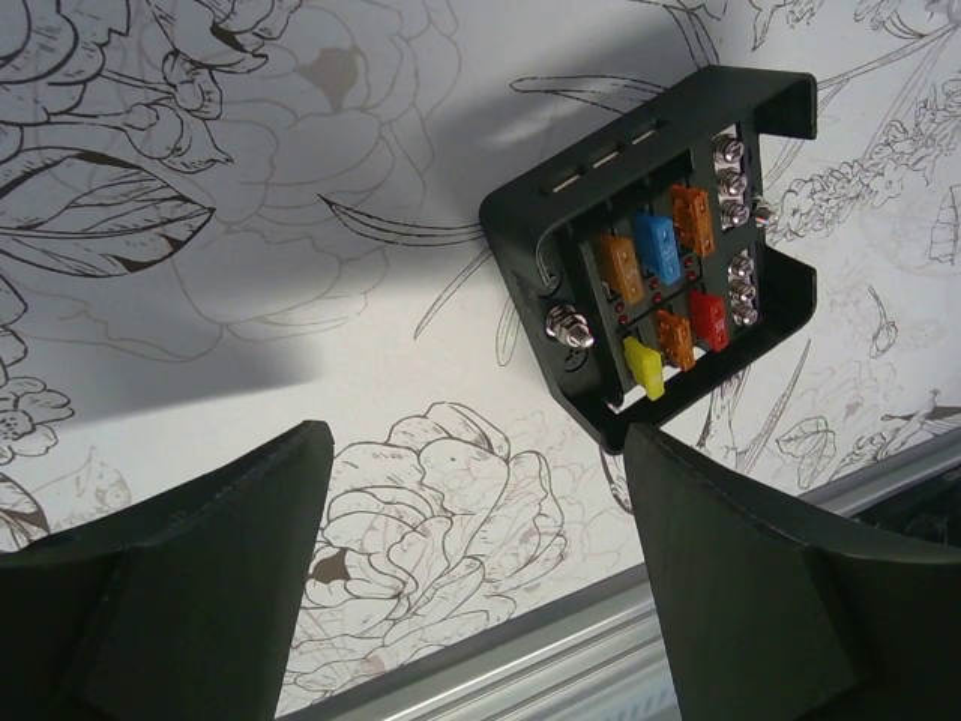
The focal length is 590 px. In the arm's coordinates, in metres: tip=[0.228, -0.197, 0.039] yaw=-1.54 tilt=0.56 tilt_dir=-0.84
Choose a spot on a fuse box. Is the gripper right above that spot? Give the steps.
Fuse box: at (649, 286)
Going straight down, the gripper lands at: (410, 369)
Gap right in the picture ≈ 0.064 m
Gap up in the picture ≈ 0.025 m
Picture right, in the arm's axes = (cos(yaw), sin(yaw)) = (cos(-1.54), sin(-1.54)) = (0.031, -1.000)
Picture up, in the arm's axes = (-sin(yaw), cos(yaw)) = (1.000, 0.031)
Move = gap right · picture right + gap up · picture up = 0.064 · (0.031, -1.000) + 0.025 · (1.000, 0.031) = (0.027, -0.063) m
Goal = tip + move = (0.228, -0.197) + (0.027, -0.063) = (0.255, -0.260) m
Distance to move = √(0.027² + (-0.063)²) = 0.069 m
Lined up (within 0.02 m)? 0.069 ≥ 0.02, so no
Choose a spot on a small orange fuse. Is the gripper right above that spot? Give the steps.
Small orange fuse: at (676, 338)
Going straight down, the gripper lands at: (410, 369)
Gap right in the picture ≈ 0.070 m
Gap up in the picture ≈ 0.010 m
Picture right, in the arm's axes = (cos(yaw), sin(yaw)) = (cos(-1.54), sin(-1.54)) = (0.031, -1.000)
Picture up, in the arm's axes = (-sin(yaw), cos(yaw)) = (1.000, 0.031)
Move = gap right · picture right + gap up · picture up = 0.070 · (0.031, -1.000) + 0.010 · (1.000, 0.031) = (0.012, -0.070) m
Goal = tip + move = (0.228, -0.197) + (0.012, -0.070) = (0.240, -0.267) m
Distance to move = √(0.012² + (-0.070)²) = 0.071 m
Lined up (within 0.02 m)? 0.071 ≥ 0.02, so no
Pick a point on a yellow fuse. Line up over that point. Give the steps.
Yellow fuse: at (646, 364)
Going straight down, the gripper lands at: (410, 369)
Gap right in the picture ≈ 0.059 m
Gap up in the picture ≈ 0.005 m
Picture right, in the arm's axes = (cos(yaw), sin(yaw)) = (cos(-1.54), sin(-1.54)) = (0.031, -1.000)
Picture up, in the arm's axes = (-sin(yaw), cos(yaw)) = (1.000, 0.031)
Move = gap right · picture right + gap up · picture up = 0.059 · (0.031, -1.000) + 0.005 · (1.000, 0.031) = (0.007, -0.059) m
Goal = tip + move = (0.228, -0.197) + (0.007, -0.059) = (0.235, -0.256) m
Distance to move = √(0.007² + (-0.059)²) = 0.059 m
Lined up before moving (within 0.02 m)? 0.059 ≥ 0.02, so no
